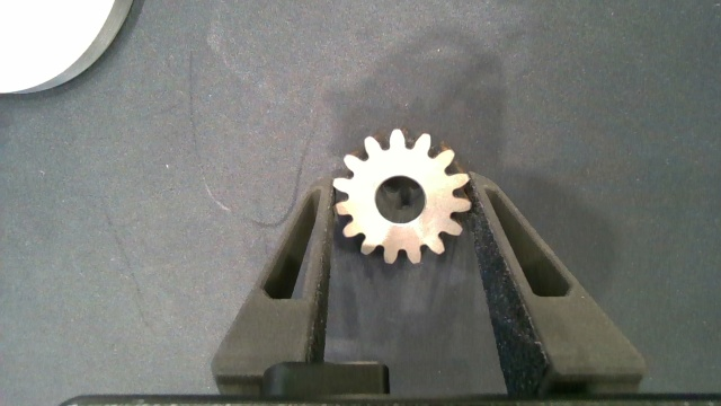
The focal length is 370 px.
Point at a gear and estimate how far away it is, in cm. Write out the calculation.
Location: (391, 162)
Endpoints: (396, 130), (407, 255)
Size in pixels = √((407 - 396)² + (255 - 130)²) = 125 px
Real size ≈ 4.1 cm
Depth = focal length × real size / size in pixels = 370 × 4.1 / 125 = 12.1 cm
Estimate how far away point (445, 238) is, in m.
0.14
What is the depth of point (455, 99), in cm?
12.5
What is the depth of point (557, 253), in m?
0.13
